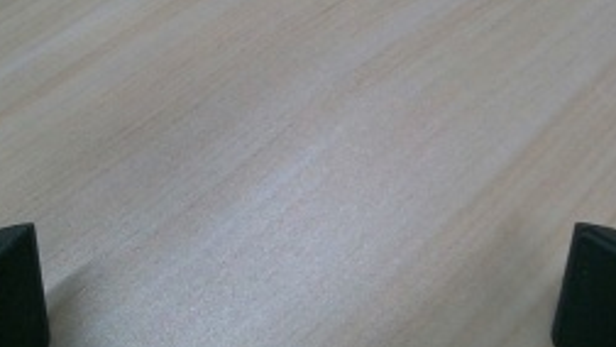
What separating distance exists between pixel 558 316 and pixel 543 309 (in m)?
0.029

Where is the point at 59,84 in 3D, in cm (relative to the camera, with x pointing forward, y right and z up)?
(15.2, -7.4, 2.7)

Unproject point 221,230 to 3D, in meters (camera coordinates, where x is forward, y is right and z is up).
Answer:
(0.129, -0.022, -0.014)

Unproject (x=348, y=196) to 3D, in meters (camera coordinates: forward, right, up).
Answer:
(0.139, 0.010, -0.006)

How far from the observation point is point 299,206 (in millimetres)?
136

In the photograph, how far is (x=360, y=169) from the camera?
143 mm

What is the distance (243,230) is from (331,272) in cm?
2.4

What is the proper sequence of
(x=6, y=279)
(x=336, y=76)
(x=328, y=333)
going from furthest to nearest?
(x=336, y=76) → (x=328, y=333) → (x=6, y=279)

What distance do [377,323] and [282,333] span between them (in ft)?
0.072

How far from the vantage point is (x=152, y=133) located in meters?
0.145

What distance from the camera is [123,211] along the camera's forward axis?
12.9 centimetres

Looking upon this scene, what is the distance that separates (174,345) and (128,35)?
0.096m

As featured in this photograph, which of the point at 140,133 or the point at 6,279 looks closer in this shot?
the point at 6,279

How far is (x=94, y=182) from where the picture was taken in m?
0.136

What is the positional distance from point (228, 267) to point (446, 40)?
9.8 cm

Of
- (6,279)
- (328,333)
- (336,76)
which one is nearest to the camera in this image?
(6,279)

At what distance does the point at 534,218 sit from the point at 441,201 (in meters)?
0.024

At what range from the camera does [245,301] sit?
12.1 cm

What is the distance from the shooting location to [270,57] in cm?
15.8

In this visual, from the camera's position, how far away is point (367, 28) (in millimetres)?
168

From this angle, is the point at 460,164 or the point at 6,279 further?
the point at 460,164

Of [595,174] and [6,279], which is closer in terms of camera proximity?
[6,279]

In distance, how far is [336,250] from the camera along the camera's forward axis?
5.10 inches
